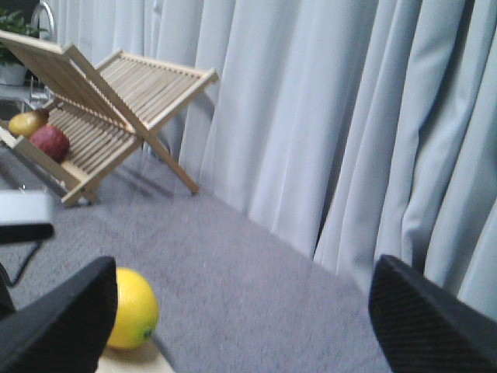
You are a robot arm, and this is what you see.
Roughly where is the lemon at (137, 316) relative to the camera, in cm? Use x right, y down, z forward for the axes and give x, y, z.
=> -10.0, 12.1, 33.6
